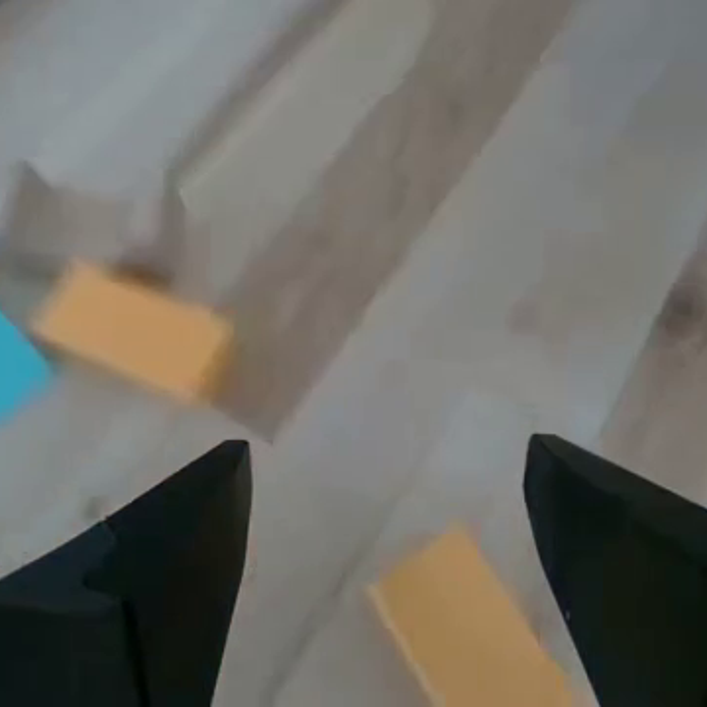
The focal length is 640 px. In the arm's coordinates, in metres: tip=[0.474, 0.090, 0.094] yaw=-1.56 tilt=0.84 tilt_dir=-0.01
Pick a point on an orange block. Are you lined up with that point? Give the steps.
Orange block: at (468, 619)
Going straight down, the gripper lands at: (357, 563)
Offset right in the image ≈ 0.025 m
Offset up in the image ≈ -0.019 m
Image right, in the arm's axes = (cos(yaw), sin(yaw)) = (cos(-1.56), sin(-1.56)) = (0.011, -1.000)
Image up, in the arm's axes = (-sin(yaw), cos(yaw)) = (1.000, 0.011)
Move = offset right × image right + offset up × image up = 0.025 × (0.011, -1.000) + (-0.019) × (1.000, 0.011) = (-0.019, -0.025) m
New position = tip + move = (0.474, 0.090) + (-0.019, -0.025) = (0.455, 0.065) m
Length of the move = √((-0.019)² + (-0.025)²) = 0.031 m
Lined up (within 0.02 m)? 0.031 ≥ 0.02, so no
